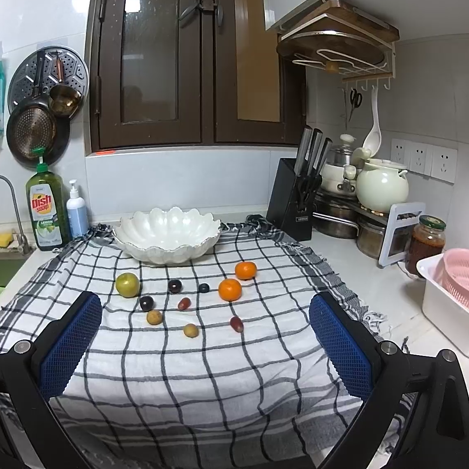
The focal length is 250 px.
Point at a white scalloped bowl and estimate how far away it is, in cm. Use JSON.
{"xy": [167, 236], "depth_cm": 72.8}
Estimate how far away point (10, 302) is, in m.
0.393
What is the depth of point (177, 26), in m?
0.668
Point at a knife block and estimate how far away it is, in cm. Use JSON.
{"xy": [299, 198], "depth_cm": 66.2}
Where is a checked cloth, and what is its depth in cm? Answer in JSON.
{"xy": [202, 362], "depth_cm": 31.8}
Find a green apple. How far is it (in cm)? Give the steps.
Location: (127, 284)
Opposite edges: (127, 272), (127, 298)
Size in the image = 298 - 272 = 26 px
Actual size ≈ 4.9 cm
Depth = focal length * actual size / size in the image = 250 * 4.9 / 26 = 47.1 cm
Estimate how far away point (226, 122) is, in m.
0.807
